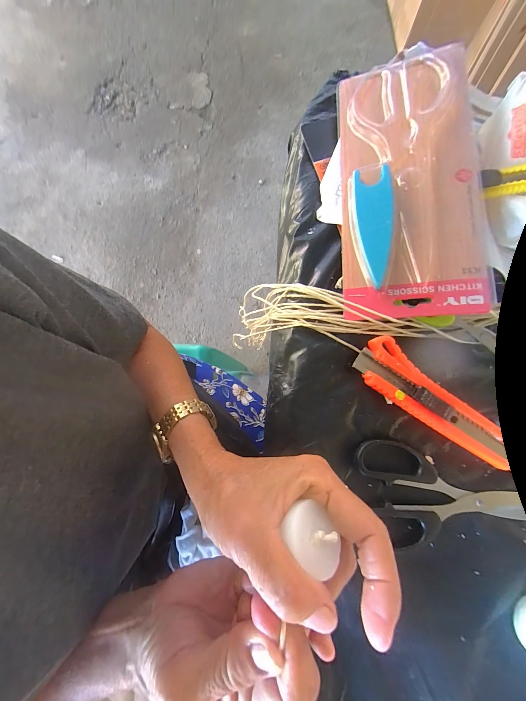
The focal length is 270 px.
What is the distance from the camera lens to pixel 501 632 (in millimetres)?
183

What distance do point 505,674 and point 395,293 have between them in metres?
0.275

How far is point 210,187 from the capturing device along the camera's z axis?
108.7 centimetres

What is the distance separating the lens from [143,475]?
9.42 inches

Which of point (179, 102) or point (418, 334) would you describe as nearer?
point (418, 334)

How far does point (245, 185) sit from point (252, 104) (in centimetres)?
34.5

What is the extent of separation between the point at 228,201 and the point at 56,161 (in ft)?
2.842

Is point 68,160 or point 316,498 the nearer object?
point 316,498

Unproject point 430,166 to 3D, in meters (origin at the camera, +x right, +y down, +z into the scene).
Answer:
(0.137, -0.150, 0.218)

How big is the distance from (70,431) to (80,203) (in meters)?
1.372

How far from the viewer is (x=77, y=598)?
7.05 inches

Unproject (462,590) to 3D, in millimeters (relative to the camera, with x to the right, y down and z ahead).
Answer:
(142, 170, 189)

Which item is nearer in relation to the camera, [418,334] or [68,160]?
[418,334]

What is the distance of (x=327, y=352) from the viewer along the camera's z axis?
22.5cm

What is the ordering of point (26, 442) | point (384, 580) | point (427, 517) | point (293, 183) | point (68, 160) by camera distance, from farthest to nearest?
point (68, 160) > point (293, 183) > point (427, 517) > point (26, 442) > point (384, 580)

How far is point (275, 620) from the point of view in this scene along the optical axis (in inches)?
4.99

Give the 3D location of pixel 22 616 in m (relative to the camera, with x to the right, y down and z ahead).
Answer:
(-0.131, 0.145, 0.145)

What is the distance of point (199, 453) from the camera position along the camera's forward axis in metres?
0.177

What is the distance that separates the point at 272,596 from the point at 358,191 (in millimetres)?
284

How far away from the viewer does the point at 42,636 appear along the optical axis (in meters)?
0.158

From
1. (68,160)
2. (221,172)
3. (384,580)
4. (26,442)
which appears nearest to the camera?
(384,580)

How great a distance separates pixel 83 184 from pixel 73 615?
4.927 feet

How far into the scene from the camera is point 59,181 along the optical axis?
1.213 metres
